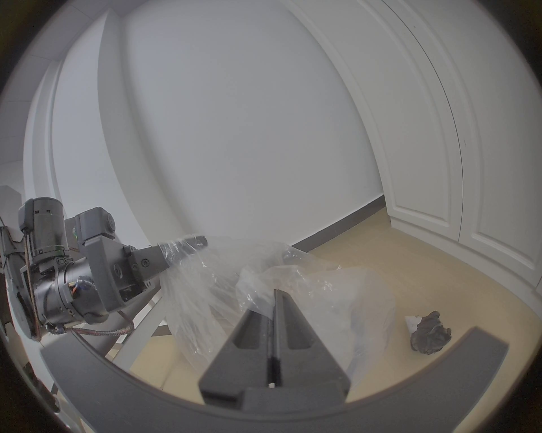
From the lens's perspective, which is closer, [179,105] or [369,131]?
[369,131]

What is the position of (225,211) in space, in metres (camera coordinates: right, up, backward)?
(-0.248, 0.030, -0.769)

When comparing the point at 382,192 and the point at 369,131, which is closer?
the point at 369,131

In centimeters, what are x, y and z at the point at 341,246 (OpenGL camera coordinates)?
(40.8, -16.6, -77.8)

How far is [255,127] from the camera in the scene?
671mm

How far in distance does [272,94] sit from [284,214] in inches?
25.92

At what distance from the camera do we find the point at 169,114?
583mm

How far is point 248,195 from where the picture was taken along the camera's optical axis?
2.498 feet

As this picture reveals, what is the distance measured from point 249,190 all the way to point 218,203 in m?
0.184

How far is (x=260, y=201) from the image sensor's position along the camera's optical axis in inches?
30.60

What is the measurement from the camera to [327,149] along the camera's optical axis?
739 millimetres

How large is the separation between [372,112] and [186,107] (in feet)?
2.932

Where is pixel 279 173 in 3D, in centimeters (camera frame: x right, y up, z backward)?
(4.4, 23.0, -74.8)

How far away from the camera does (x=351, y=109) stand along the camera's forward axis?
2.238ft

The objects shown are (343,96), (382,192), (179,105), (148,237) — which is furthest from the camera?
(382,192)

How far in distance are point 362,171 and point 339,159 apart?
0.181 meters

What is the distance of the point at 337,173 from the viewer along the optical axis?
2.563ft

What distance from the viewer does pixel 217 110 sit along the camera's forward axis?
2.036 ft

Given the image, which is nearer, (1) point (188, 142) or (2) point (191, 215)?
(1) point (188, 142)

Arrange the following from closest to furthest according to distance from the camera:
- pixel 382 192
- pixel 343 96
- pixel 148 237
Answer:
pixel 148 237 → pixel 343 96 → pixel 382 192

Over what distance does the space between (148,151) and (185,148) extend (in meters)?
0.241

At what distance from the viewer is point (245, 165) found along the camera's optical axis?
71.8 centimetres

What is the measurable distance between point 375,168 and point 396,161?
0.376 m
